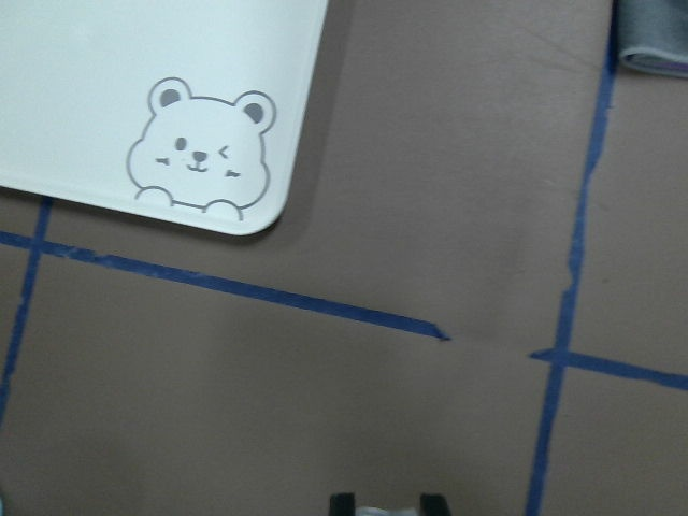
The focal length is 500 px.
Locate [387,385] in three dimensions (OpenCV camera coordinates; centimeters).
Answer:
(3.0, 9.0, 34.8)

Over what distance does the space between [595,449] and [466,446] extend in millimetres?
84

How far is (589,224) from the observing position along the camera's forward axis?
0.340 m

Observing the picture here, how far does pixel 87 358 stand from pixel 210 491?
0.444 feet

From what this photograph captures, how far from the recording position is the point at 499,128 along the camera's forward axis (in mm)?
352

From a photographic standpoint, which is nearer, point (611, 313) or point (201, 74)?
point (611, 313)

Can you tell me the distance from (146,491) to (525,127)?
0.378m

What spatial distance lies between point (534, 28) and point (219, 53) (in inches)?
9.17

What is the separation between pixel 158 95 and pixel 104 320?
17.7 centimetres

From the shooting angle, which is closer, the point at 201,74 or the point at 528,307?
the point at 528,307

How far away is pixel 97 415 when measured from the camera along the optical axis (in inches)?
14.59

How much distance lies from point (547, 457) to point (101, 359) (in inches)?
12.85

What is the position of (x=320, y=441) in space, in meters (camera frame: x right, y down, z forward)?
(-0.017, 0.130, 0.350)

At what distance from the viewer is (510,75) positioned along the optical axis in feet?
1.163

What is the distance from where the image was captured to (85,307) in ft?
1.241

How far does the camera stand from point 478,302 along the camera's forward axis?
34.5 centimetres

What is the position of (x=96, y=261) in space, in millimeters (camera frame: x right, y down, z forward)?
(-191, 4, 380)

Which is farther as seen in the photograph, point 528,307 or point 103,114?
point 103,114

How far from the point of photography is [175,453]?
361 millimetres

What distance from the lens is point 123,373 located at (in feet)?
1.217

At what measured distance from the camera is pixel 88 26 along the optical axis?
39.5 cm
